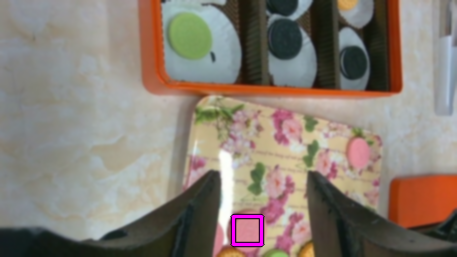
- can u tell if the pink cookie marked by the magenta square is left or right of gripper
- Left, that's it.
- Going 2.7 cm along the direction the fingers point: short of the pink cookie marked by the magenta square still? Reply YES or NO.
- YES
